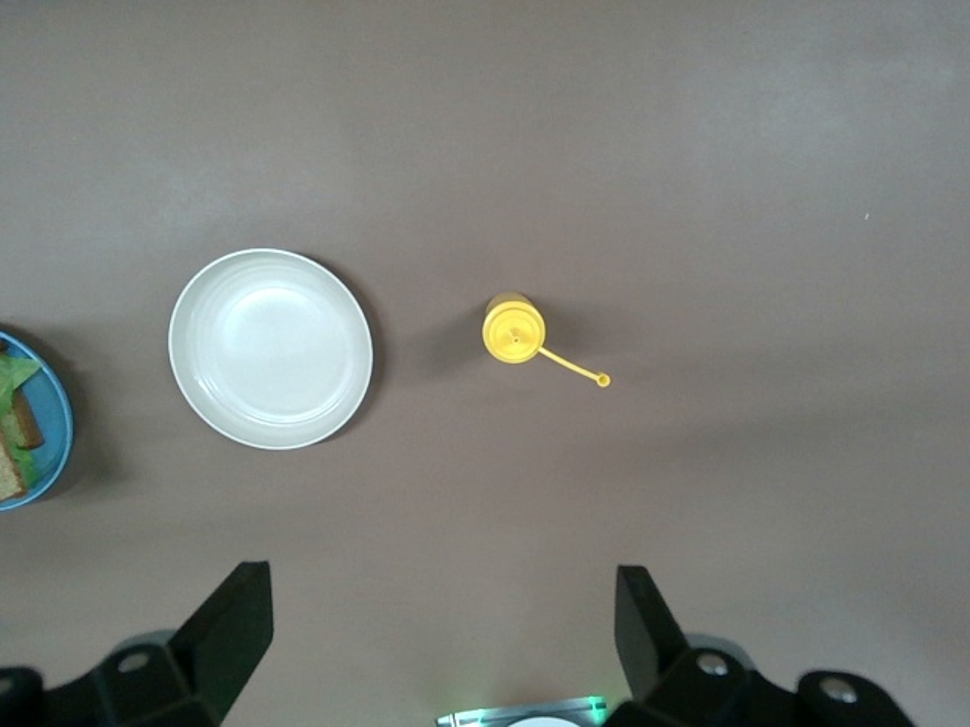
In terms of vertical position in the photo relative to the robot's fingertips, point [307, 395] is further up.
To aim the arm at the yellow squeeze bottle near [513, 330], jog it 32mm to the right and 54mm up.
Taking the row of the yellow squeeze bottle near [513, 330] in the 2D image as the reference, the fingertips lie below it.
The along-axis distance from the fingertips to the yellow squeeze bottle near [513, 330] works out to 282mm.
